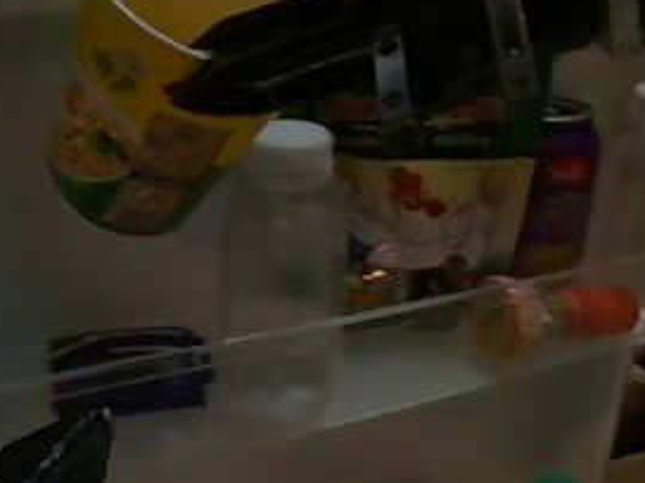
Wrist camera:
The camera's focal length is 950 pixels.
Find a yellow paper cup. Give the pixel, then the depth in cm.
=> 155,65, 31.8 cm
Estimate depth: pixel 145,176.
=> It's roughly 35.8 cm from the lens.
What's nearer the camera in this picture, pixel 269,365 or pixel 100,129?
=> Pixel 100,129.
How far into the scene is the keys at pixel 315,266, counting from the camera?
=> I can't tell, because I don't see any keys.
